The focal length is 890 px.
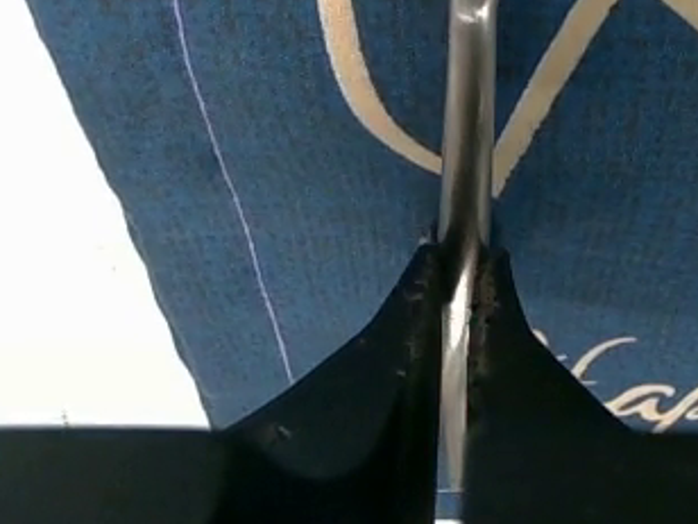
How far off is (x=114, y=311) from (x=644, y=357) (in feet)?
0.350

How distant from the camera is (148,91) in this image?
132mm

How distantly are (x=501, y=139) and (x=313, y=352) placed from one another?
0.259 feet

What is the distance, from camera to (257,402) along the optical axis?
215 millimetres

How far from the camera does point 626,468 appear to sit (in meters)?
0.033

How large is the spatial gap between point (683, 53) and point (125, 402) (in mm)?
166

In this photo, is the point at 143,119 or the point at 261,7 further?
the point at 143,119

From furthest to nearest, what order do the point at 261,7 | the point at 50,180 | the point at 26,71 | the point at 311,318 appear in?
the point at 311,318 → the point at 50,180 → the point at 26,71 → the point at 261,7

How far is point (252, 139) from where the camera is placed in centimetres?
13.6

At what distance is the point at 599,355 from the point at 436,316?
0.071 meters

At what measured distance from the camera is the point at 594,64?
0.111m

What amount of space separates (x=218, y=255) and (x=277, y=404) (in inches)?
3.10

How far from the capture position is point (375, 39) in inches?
4.51

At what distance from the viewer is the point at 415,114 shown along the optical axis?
4.91 inches

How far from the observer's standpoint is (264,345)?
0.626 ft

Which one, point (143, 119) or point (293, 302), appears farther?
point (293, 302)

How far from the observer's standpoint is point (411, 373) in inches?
3.71

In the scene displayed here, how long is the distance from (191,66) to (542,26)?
0.049 metres

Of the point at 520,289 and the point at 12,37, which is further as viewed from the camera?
the point at 520,289

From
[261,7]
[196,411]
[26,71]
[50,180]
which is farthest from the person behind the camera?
[196,411]

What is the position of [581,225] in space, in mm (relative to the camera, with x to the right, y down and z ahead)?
(37, -6, 139)

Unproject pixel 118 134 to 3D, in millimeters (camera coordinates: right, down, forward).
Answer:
(-35, -20, 141)

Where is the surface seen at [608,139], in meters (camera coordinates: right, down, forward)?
(0.037, -0.017, 0.122)
